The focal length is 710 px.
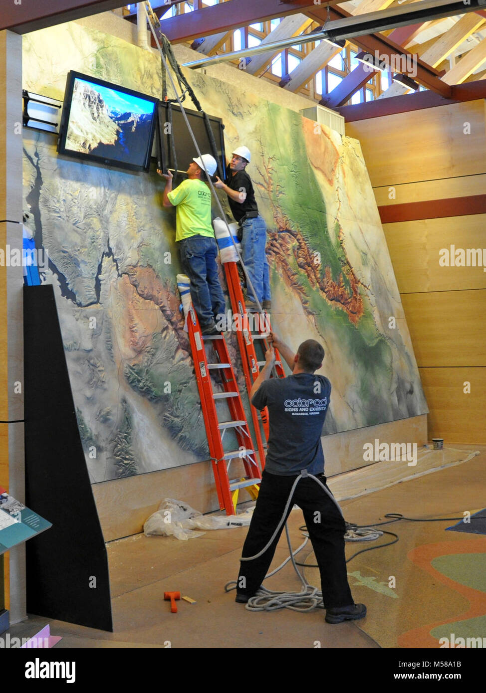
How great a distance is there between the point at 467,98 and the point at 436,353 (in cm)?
299

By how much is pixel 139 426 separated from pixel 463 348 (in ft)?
15.9

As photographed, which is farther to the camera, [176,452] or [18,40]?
[176,452]

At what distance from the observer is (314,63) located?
824 cm

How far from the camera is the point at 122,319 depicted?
4719 millimetres

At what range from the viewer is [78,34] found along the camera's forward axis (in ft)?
15.3

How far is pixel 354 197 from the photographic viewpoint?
8.03 m

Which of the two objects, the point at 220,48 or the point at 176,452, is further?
the point at 220,48

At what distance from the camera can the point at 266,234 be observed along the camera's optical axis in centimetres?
638

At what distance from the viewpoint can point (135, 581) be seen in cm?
372

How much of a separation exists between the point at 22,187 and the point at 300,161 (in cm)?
422

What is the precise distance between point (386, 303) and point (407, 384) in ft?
3.15

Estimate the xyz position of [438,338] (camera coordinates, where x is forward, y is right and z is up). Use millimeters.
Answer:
(8422, 2328, 98)

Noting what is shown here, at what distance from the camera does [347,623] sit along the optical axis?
3.11 meters

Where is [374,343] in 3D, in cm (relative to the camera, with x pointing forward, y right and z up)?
(763, 143, 4)

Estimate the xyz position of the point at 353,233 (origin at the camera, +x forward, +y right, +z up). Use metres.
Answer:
(7.84, 1.23, 1.26)

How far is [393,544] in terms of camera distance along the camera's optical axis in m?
4.34

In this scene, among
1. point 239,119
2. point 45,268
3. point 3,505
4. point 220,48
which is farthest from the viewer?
point 220,48

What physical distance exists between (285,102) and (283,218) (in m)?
2.27

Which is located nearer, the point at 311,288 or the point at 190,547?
the point at 190,547

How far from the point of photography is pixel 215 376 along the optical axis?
17.8 feet

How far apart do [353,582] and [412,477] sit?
2869mm

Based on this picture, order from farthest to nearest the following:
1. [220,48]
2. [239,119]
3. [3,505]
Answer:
[220,48] → [239,119] → [3,505]
